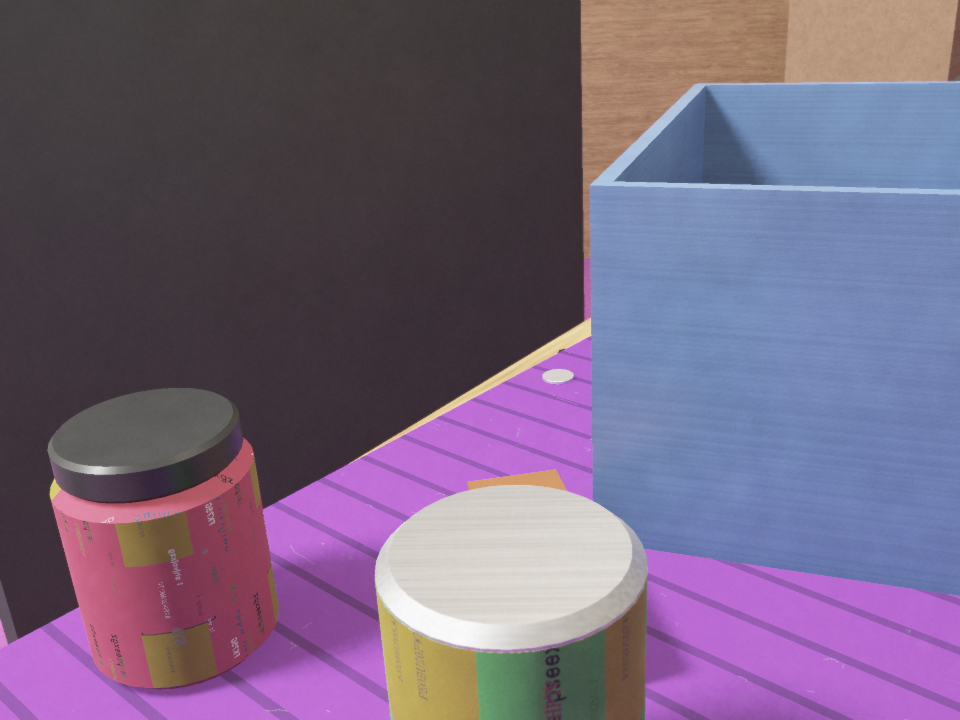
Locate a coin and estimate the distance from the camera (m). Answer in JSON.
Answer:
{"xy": [558, 376], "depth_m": 0.628}

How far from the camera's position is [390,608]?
0.807 feet

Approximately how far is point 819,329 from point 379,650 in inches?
8.60

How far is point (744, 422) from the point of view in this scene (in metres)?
0.406

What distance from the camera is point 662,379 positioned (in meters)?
0.412

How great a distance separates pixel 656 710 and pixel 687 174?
346 millimetres

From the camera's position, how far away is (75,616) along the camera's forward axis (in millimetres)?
423

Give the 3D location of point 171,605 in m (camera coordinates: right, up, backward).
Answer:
(-0.114, -0.091, -0.356)

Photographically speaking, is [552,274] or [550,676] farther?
[552,274]

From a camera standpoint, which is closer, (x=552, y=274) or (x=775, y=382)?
(x=775, y=382)

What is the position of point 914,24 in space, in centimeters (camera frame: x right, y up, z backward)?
(115.7, 89.3, -256.3)

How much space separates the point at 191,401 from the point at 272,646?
10.7 centimetres

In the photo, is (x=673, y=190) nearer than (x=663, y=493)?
Yes

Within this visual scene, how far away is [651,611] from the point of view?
1.330 feet

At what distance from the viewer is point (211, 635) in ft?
1.207

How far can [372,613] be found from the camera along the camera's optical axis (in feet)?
1.359

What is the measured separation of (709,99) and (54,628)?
498mm

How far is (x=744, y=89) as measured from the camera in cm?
63.1
